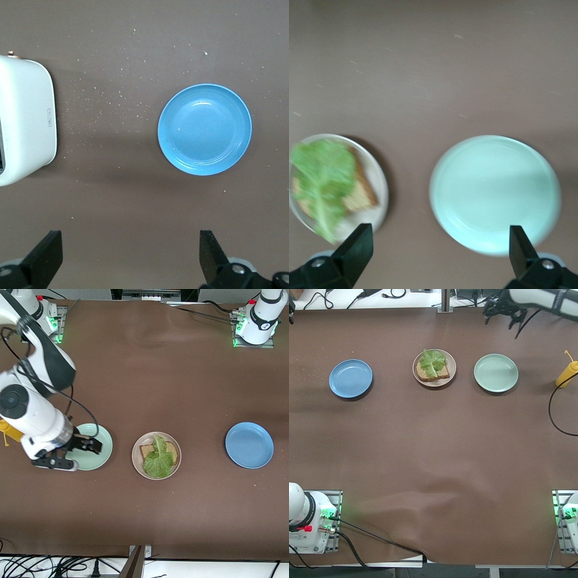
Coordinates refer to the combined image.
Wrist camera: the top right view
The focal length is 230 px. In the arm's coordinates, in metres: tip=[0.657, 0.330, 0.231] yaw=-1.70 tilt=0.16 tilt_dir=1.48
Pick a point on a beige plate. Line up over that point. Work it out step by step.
Beige plate: at (376, 180)
Going straight down, the gripper lands at: (473, 164)
Offset right in the picture ≈ -0.173 m
Offset up in the picture ≈ -0.032 m
Picture right, in the arm's axes = (cos(yaw), sin(yaw)) = (cos(-1.70), sin(-1.70)) = (-0.129, -0.992)
Picture up, in the arm's axes = (-sin(yaw), cos(yaw)) = (0.992, -0.129)
Move = offset right * picture right + offset up * picture up = -0.173 * (-0.129, -0.992) + (-0.032) * (0.992, -0.129) = (-0.009, 0.176) m
New position = tip + move = (0.657, 0.330) + (-0.009, 0.176) = (0.648, 0.506) m
Distance to move = sqrt((-0.009)^2 + 0.176^2) = 0.176 m
Lined up before moving (within 0.02 m)? 0.176 >= 0.02, so no
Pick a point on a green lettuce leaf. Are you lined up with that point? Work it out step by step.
Green lettuce leaf: at (321, 174)
Going straight down, the gripper lands at: (473, 164)
Offset right in the picture ≈ -0.256 m
Offset up in the picture ≈ -0.015 m
Picture right, in the arm's axes = (cos(yaw), sin(yaw)) = (cos(-1.70), sin(-1.70)) = (-0.129, -0.992)
Picture up, in the arm's axes = (-sin(yaw), cos(yaw)) = (0.992, -0.129)
Move = offset right * picture right + offset up * picture up = -0.256 * (-0.129, -0.992) + (-0.015) * (0.992, -0.129) = (0.018, 0.256) m
New position = tip + move = (0.657, 0.330) + (0.018, 0.256) = (0.675, 0.586) m
Distance to move = sqrt(0.018^2 + 0.256^2) = 0.257 m
Lined up (within 0.02 m)? 0.257 >= 0.02, so no
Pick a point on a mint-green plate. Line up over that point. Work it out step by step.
Mint-green plate: at (497, 192)
Going straight down, the gripper lands at: (473, 164)
Offset right in the picture ≈ 0.040 m
Offset up in the picture ≈ -0.048 m
Picture right, in the arm's axes = (cos(yaw), sin(yaw)) = (cos(-1.70), sin(-1.70)) = (-0.129, -0.992)
Picture up, in the arm's axes = (-sin(yaw), cos(yaw)) = (0.992, -0.129)
Move = offset right * picture right + offset up * picture up = 0.040 * (-0.129, -0.992) + (-0.048) * (0.992, -0.129) = (-0.053, -0.033) m
New position = tip + move = (0.657, 0.330) + (-0.053, -0.033) = (0.604, 0.297) m
Distance to move = sqrt((-0.053)^2 + (-0.033)^2) = 0.062 m
Lined up before moving (within 0.02 m)? 0.062 >= 0.02, so no
